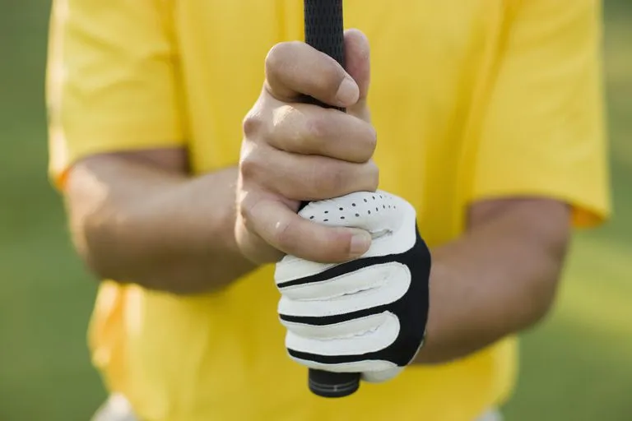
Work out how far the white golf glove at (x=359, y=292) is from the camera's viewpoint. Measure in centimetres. 65.3 cm
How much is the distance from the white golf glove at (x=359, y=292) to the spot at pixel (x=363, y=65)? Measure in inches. 4.4 in
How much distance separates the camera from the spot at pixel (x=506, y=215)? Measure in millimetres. 826 mm
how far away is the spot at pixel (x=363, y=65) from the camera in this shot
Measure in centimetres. 63.9 cm
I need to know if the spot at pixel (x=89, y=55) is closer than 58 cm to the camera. No
